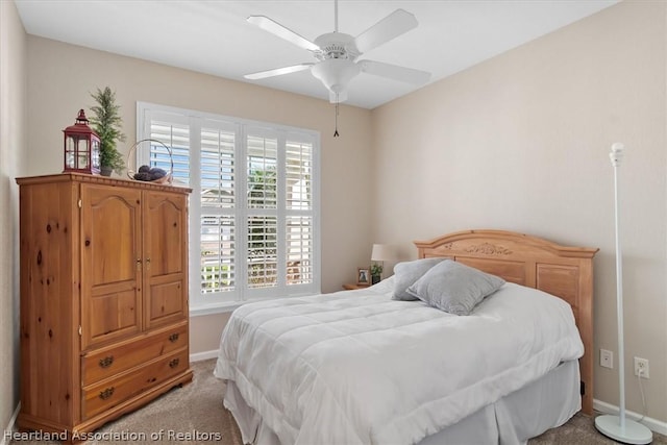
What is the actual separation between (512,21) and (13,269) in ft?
12.6

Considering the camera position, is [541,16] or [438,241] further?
[438,241]

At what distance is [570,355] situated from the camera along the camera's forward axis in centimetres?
239

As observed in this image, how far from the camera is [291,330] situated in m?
2.05

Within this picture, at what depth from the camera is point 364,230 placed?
4773mm

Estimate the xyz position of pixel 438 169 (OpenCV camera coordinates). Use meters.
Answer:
(1.11, -0.56, 3.91)

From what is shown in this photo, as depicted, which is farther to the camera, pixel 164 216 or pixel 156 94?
pixel 156 94

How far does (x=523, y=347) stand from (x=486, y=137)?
6.63 ft

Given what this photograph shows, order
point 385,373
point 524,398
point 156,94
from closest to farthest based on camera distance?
1. point 385,373
2. point 524,398
3. point 156,94

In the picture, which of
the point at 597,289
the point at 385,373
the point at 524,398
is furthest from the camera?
the point at 597,289

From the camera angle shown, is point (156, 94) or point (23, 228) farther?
point (156, 94)

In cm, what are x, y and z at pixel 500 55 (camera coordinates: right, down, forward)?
(148, -148, 328)

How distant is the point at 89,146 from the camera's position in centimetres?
237

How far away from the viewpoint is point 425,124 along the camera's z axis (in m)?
4.04

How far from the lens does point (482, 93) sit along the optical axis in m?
3.46

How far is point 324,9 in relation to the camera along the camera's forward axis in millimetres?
2553

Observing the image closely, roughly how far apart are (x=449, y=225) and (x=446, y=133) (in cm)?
95

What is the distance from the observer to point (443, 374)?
1.76 meters

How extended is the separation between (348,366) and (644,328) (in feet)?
6.96

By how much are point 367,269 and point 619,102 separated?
2.88m

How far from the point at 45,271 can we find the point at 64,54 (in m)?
1.86

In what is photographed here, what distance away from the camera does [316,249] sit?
4.36 metres

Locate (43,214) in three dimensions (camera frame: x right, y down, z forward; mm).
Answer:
(-1833, -53, 2342)
